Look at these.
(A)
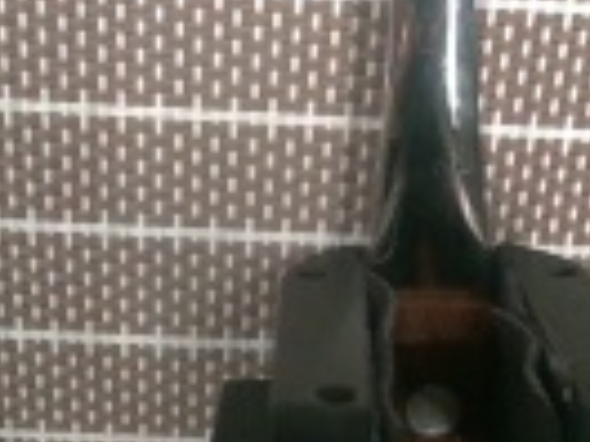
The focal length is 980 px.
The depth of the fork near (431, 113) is 84 millimetres.
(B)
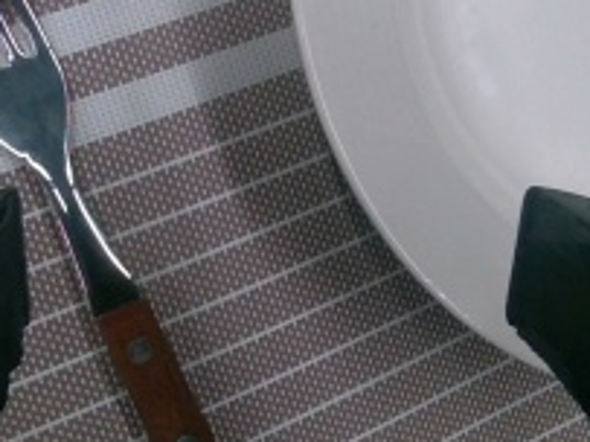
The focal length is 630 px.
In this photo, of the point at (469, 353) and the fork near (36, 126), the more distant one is the point at (469, 353).
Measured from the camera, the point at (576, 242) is 89 millimetres away.
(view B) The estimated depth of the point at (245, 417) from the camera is 173 millimetres.
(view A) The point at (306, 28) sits 99 millimetres from the camera.
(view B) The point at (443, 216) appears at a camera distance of 160 millimetres.
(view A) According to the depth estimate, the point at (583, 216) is 105 millimetres from the camera.
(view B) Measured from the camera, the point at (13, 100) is 148 millimetres away.
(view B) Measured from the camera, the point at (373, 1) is 153 millimetres away.
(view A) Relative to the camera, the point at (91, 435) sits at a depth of 115 millimetres.
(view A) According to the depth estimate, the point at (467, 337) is 84 millimetres from the camera.
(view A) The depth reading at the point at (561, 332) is 77 millimetres.
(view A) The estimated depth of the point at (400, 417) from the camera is 84 millimetres.
